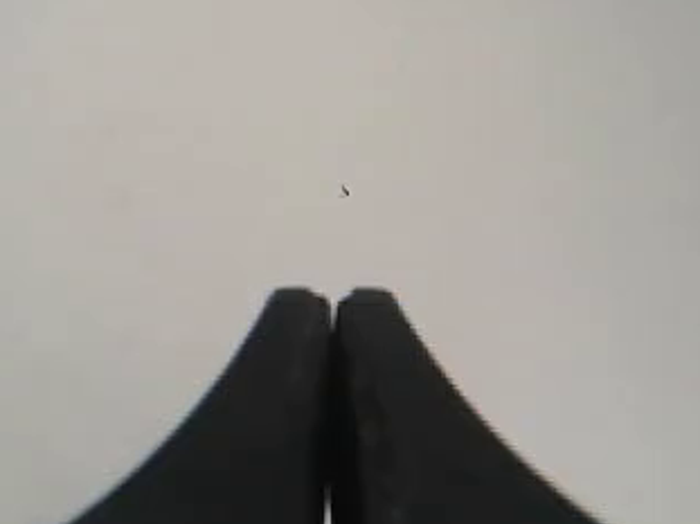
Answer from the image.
Q1. What's the range from the camera to the point at column 453, row 210?
(1) 45.3 in
(2) 10.3 in
(3) 27.7 in
(4) 16.9 in
A1. (4)

Q2. Please tell me the depth of the point at column 377, row 41 as seen from the camera.
(1) 20.6 in
(2) 10.3 in
A2. (1)

Q3. Less than 7 in between the lens and the point at column 635, row 392?
(1) Yes
(2) No
A3. (2)

